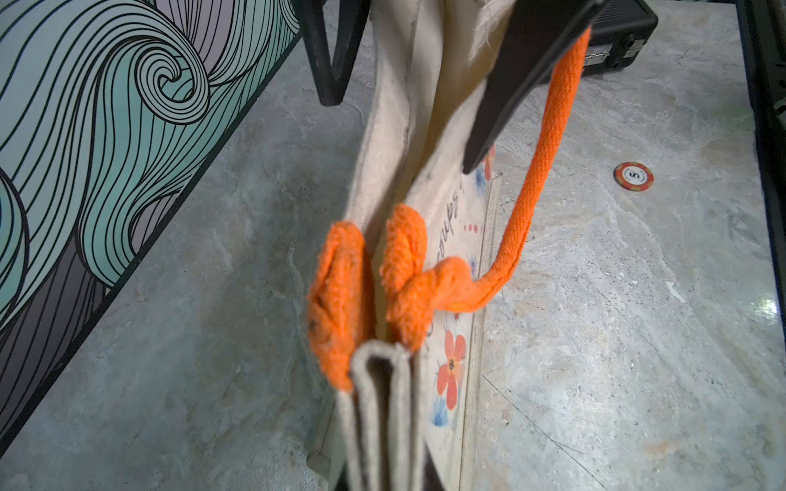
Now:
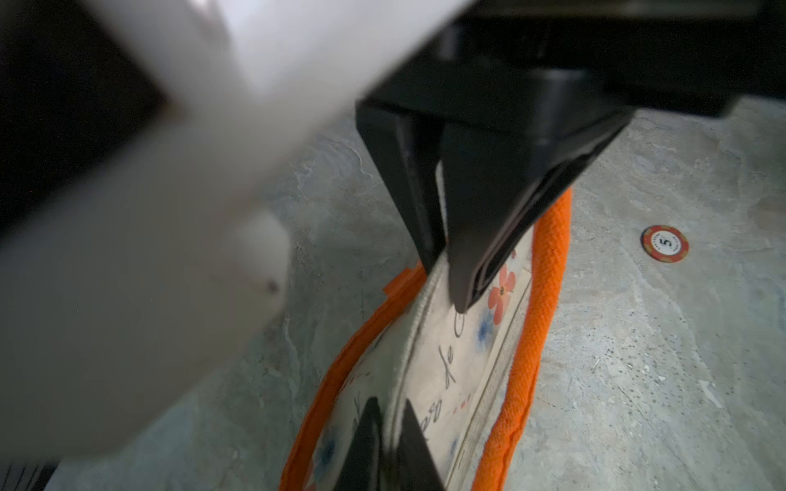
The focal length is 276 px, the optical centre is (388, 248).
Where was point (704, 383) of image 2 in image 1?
[670, 284]
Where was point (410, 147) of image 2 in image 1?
moved
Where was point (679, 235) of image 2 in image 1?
[645, 169]
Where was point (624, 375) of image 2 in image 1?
[602, 281]
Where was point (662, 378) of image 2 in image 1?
[635, 282]
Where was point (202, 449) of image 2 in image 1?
[204, 366]
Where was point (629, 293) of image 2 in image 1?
[604, 216]
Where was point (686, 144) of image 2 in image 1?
[649, 101]
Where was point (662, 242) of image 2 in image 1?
[631, 175]
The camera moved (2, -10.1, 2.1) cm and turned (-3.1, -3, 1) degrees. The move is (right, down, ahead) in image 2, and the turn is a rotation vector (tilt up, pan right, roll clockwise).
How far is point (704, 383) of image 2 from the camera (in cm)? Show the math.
Same point in image 1: (670, 284)
Lens distortion: small, but non-square pixels can throw off triangulation
Depth ≈ 25.0 cm
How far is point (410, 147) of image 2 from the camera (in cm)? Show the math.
Same point in image 1: it moved, so can't triangulate
Depth ≈ 8.1 cm
